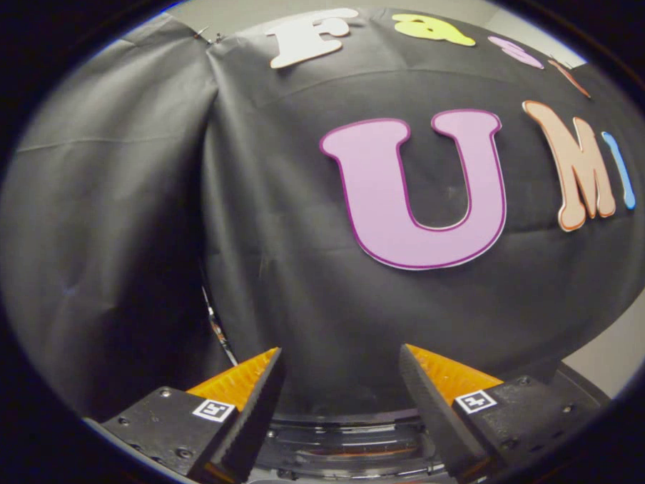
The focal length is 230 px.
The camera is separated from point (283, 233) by 40.3cm.
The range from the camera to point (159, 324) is 22.7cm.
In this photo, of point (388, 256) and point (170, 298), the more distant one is point (388, 256).
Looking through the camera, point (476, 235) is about 31.9cm away.
